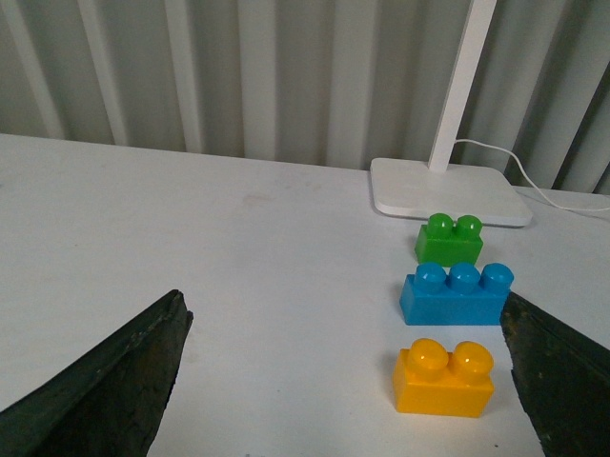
Prompt: Please tell me the depth of the surface at (246, 351) as seen from the camera. (in millimetres) Leave out the unit.
Response: 328

Prompt: What's the depth to the surface at (189, 387)? (in millimetres) Leave out the unit.
Response: 297

Prompt: the depth at the surface at (301, 373)? (in millimetres) Leave out the unit.
Response: 312

Prompt: Please estimate how far the surface at (189, 387) lies from the surface at (57, 35). (in millimetres) Leave out the unit.
Response: 649

